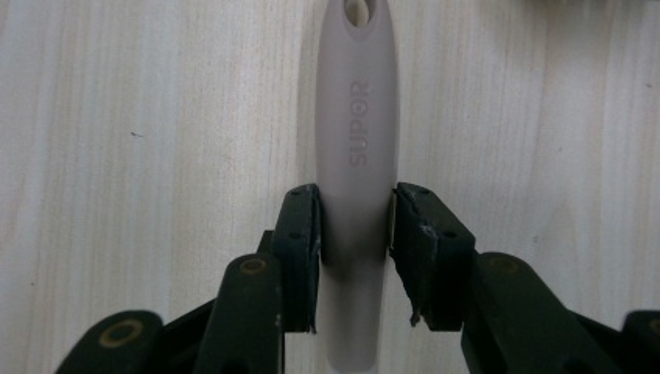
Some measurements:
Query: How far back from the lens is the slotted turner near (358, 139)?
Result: 93 mm.
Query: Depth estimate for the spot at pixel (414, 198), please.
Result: 83 mm.
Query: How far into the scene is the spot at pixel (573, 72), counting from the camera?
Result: 109 mm.
